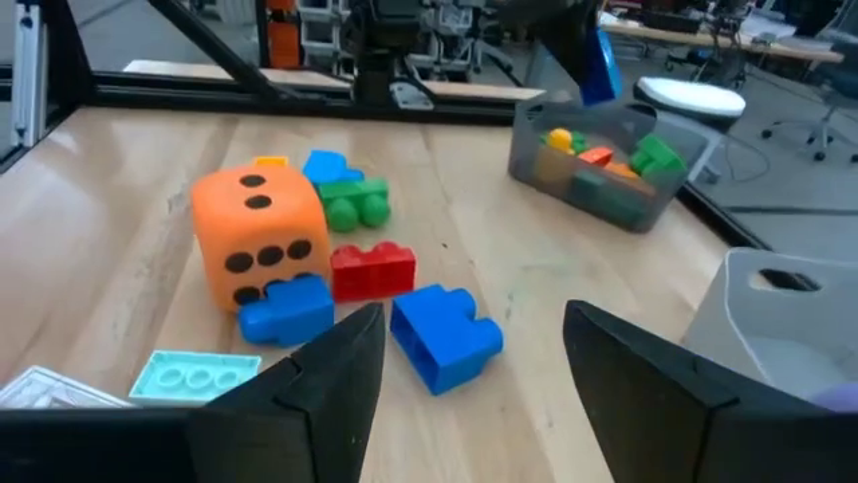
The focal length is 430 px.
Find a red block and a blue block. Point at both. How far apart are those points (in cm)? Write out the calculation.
Red block: at (373, 274), depth ~ 32.7 cm
Blue block: at (451, 342), depth ~ 27.5 cm
Difference across the image ~ 6.9 cm
Depth difference = 32.7 - 27.5 = 5.2 cm
Total distance = sqrt(difference across the image**2 + depth difference**2) = sqrt(6.9**2 + 5.2**2) = 8.6 cm
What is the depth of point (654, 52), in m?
4.11
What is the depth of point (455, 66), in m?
2.15
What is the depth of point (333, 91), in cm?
61.7
